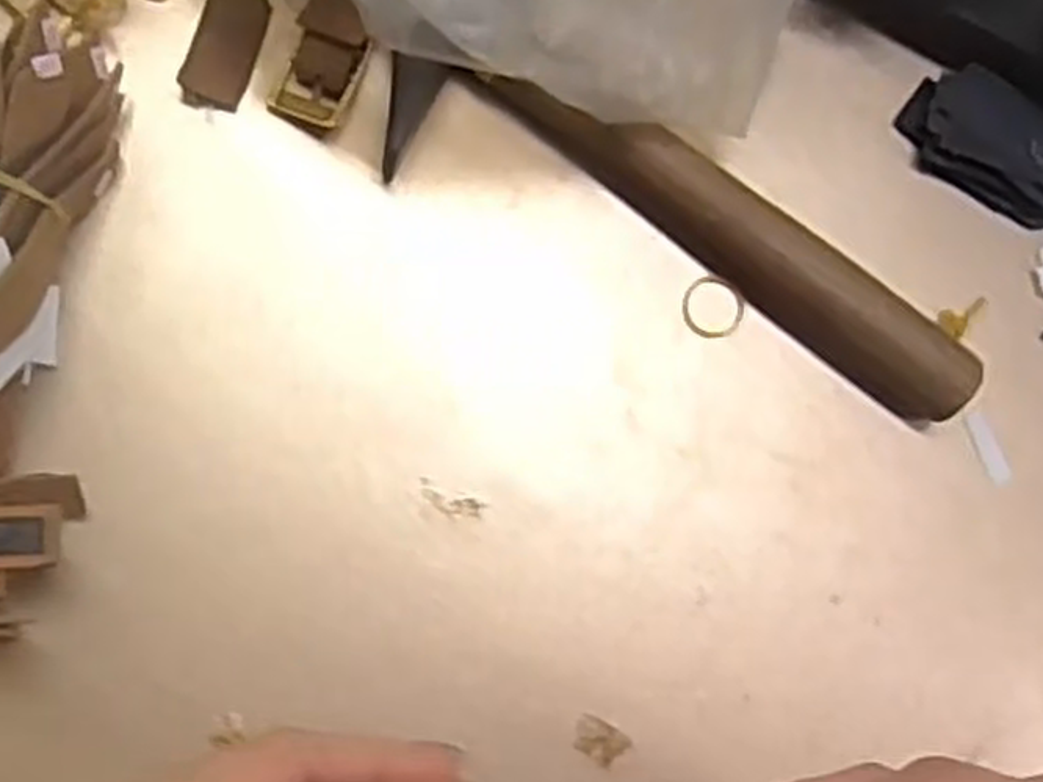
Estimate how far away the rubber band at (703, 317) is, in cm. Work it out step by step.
Edge pixels: (679, 307), (746, 307)
True size ≈ 2.1 cm
Size in pixels = 746 − 679 = 67 px
Focal length ≈ 1140 px
Depth = focal length × true size ÷ size in pixels = 1140 × 2.1 ÷ 67 = 35.7 cm
